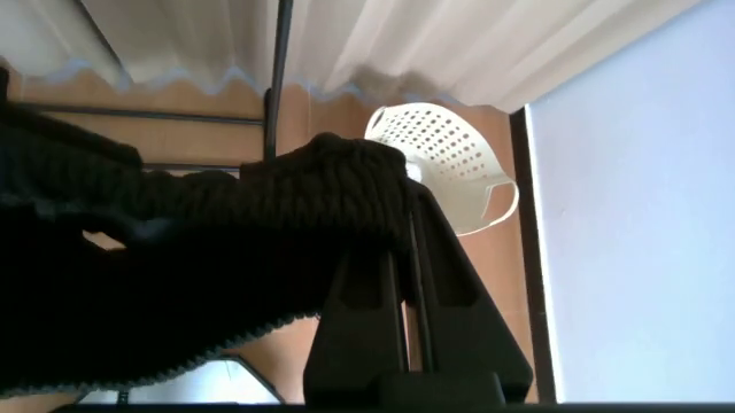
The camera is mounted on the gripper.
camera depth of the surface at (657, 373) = 985 millimetres.
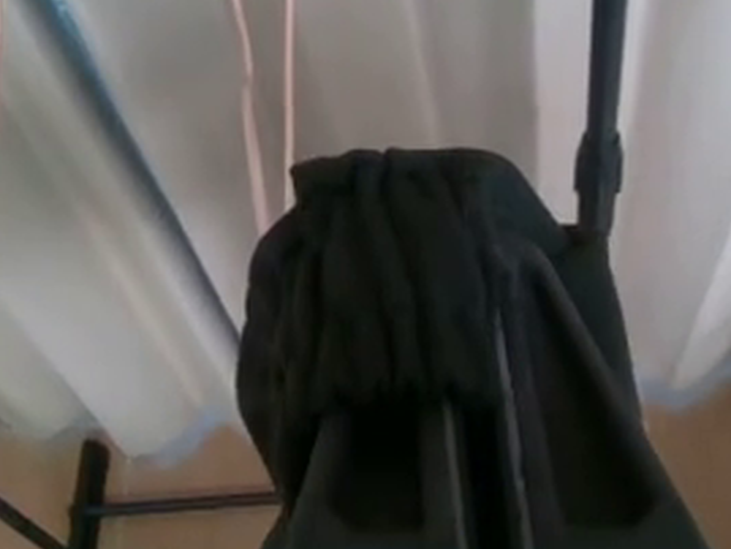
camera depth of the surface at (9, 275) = 1031 millimetres.
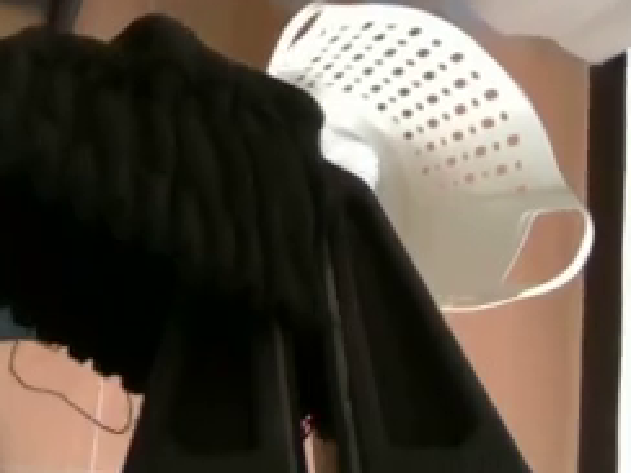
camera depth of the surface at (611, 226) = 1494 millimetres.
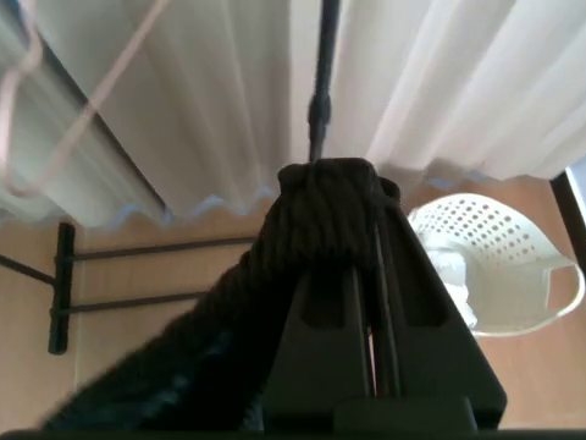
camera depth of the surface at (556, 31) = 709 millimetres.
